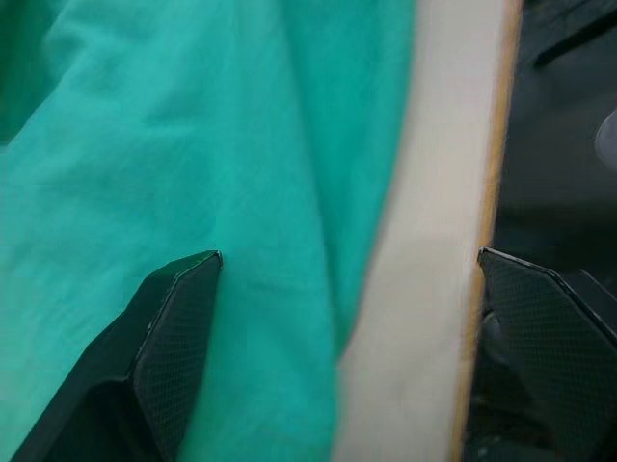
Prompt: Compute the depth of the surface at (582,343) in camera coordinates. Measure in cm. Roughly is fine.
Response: It's about 6cm away.

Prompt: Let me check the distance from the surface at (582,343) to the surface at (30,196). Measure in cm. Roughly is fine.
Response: roughly 14cm

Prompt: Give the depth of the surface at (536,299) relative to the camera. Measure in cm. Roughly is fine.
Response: 8cm.

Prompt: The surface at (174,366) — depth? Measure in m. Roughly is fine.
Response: 0.07m, roughly.

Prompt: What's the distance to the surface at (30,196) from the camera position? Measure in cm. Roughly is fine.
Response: Its depth is about 11cm.

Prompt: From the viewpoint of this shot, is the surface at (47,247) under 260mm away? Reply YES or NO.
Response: YES

